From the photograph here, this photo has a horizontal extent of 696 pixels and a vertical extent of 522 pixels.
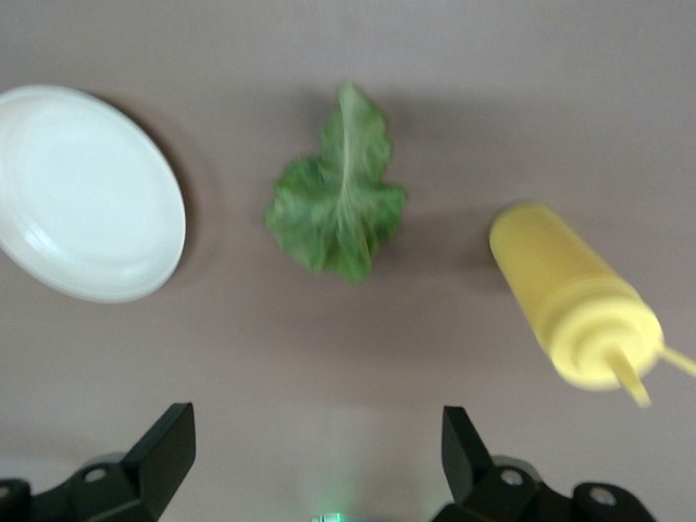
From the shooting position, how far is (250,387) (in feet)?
1.625

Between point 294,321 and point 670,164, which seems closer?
point 670,164

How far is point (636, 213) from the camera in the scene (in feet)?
1.208

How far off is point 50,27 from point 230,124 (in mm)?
158

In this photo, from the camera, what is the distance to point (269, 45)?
0.331 meters

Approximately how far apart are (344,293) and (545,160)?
0.220 metres

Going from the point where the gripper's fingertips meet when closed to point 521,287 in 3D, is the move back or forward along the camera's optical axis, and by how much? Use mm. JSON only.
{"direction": "forward", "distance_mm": 137}

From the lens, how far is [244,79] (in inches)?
13.55

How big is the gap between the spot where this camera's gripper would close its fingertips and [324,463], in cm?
43.1

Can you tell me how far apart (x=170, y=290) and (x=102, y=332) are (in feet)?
0.358

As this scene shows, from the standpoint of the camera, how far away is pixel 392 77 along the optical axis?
335mm

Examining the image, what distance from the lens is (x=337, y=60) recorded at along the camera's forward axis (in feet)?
1.090

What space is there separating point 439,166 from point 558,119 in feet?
0.330

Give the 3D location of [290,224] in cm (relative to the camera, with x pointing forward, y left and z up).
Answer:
(38.2, 5.4, 3.5)

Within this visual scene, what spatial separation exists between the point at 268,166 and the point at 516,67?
0.717ft

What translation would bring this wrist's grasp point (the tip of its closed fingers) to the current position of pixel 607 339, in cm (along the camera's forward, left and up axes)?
(6.8, -15.4, 1.7)

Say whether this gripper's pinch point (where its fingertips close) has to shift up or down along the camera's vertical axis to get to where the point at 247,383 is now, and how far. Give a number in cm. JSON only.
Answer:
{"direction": "down", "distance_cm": 8.2}

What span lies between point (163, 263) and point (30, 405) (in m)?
0.323

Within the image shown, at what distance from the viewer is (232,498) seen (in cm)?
59.3

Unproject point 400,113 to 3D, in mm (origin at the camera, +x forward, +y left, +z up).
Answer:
(347, -41, 123)

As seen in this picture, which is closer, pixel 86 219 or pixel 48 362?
pixel 86 219

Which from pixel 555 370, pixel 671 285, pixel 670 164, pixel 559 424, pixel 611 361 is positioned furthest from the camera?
pixel 559 424

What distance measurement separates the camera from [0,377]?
1.707 feet

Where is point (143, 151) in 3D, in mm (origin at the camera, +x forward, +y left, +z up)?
(368, 183, 98)

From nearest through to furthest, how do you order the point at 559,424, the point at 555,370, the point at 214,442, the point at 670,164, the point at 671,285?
the point at 670,164 → the point at 671,285 → the point at 555,370 → the point at 559,424 → the point at 214,442

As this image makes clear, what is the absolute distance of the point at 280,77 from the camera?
0.341m

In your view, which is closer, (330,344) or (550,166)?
(550,166)
